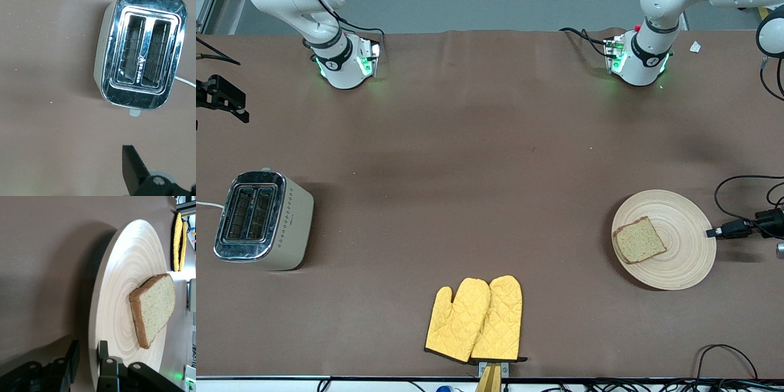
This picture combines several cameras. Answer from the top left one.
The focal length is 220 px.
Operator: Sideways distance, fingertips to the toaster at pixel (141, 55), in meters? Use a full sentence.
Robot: Laterally, the toaster at pixel (141, 55) lies away from the gripper tips by 0.157 m right.
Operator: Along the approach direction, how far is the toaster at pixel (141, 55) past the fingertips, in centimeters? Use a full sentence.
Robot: The forward offset of the toaster at pixel (141, 55) from the gripper's fingertips along the tool axis is 29.5 cm.
